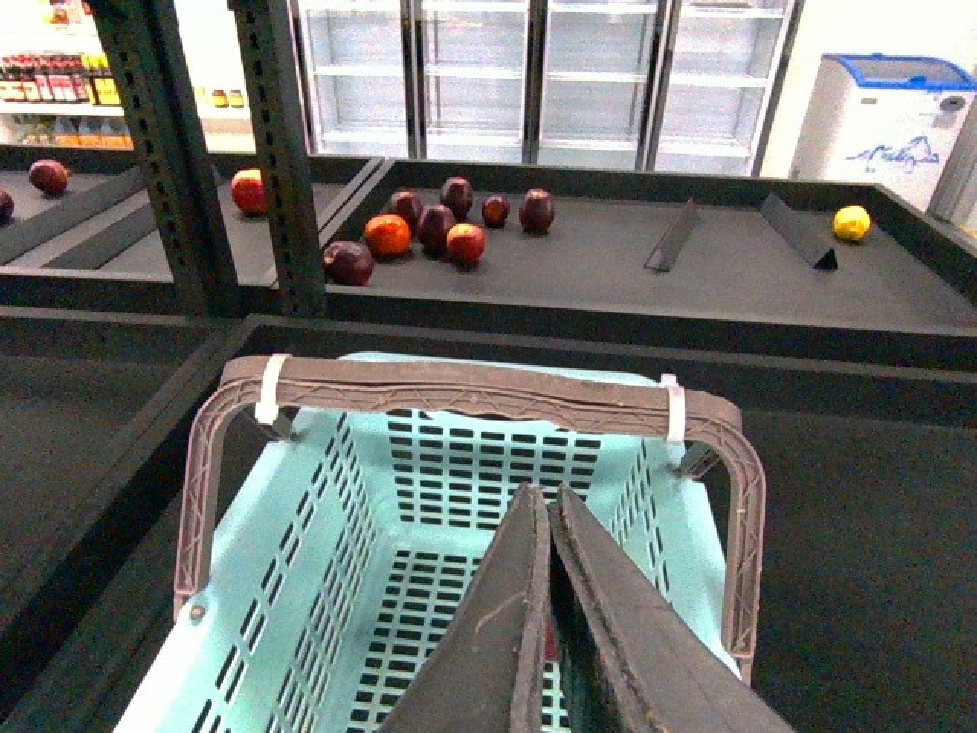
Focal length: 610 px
1. Reading the picture like a line of English text, which of the yellow fruit at 852,220 or the red apple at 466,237 would you reach last?
the yellow fruit
2. Someone faces the lens and wants the yellow fruit at 852,220. Starting from the red apple, which way should they reach, their left or right?
left
3. Scanning this image right to left, as in Arabic, would you reach the basket at 324,591 before or after the centre?
after
